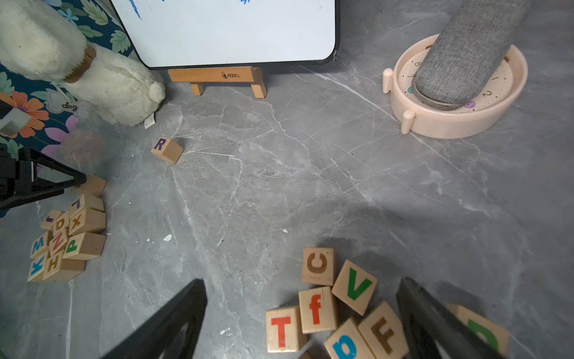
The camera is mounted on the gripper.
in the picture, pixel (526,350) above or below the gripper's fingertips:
below
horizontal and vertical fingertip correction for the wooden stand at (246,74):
79 mm to the left, 80 mm up
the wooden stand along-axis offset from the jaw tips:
282 mm
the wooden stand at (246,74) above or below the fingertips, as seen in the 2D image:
above
